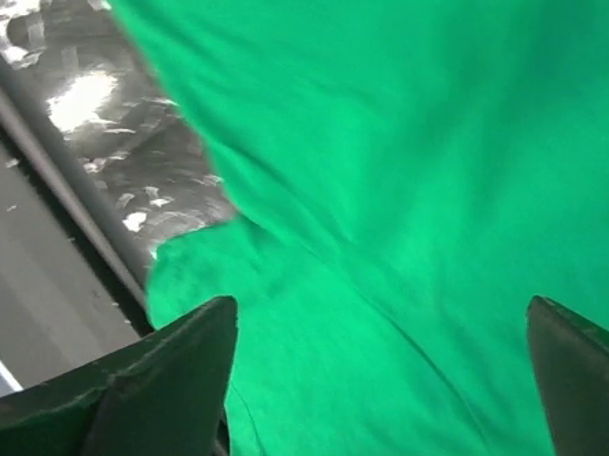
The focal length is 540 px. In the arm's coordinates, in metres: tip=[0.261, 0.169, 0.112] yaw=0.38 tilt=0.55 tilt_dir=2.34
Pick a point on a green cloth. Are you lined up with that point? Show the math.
Green cloth: at (465, 110)
Going straight down, the gripper lands at: (434, 203)
Error right in the picture ≈ 0.013 m
Error up in the picture ≈ 0.040 m
Picture right, in the arm's axes = (cos(yaw), sin(yaw)) = (cos(0.38), sin(0.38)) = (0.929, 0.371)
Picture up, in the arm's axes = (-sin(yaw), cos(yaw)) = (-0.371, 0.929)
Move = error right * picture right + error up * picture up = 0.013 * (0.929, 0.371) + 0.040 * (-0.371, 0.929) = (-0.003, 0.042) m
Goal = tip + move = (0.261, 0.169) + (-0.003, 0.042) = (0.258, 0.211) m
Length of the move = sqrt((-0.003)^2 + 0.042^2) = 0.042 m
Lined up (within 0.02 m)? 0.042 >= 0.02, so no
